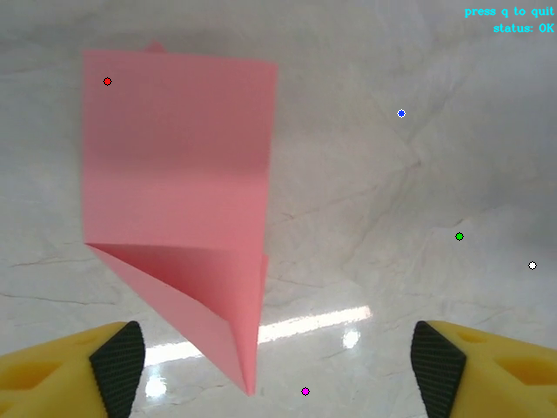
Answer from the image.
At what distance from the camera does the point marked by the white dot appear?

0.267 meters

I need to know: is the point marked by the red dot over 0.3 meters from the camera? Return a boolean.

False

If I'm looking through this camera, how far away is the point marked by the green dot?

0.247 meters

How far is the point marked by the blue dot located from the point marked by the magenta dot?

0.196 meters

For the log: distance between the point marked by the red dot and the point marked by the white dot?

0.325 meters

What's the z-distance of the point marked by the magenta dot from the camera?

0.228 meters

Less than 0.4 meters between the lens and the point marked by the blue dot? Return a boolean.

True

